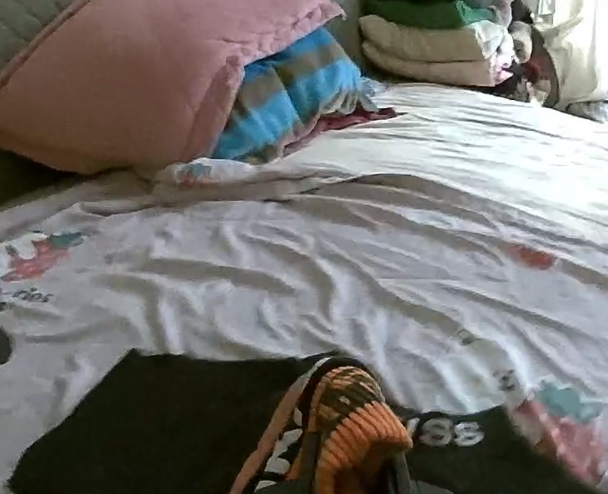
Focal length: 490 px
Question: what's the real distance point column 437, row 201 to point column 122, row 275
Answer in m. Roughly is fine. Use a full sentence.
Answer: The direct distance between point column 437, row 201 and point column 122, row 275 works out to 0.41 m.

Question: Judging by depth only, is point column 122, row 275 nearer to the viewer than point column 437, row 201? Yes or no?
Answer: yes

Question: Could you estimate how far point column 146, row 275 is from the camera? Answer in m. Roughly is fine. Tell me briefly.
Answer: Point column 146, row 275 is at a depth of 0.49 m.

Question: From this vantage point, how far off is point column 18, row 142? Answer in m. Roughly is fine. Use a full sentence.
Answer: From the look of it, point column 18, row 142 is 0.69 m from the camera.

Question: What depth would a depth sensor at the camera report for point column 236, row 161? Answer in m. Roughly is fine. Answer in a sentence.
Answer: The distance from the camera to point column 236, row 161 comes out to 0.68 m.

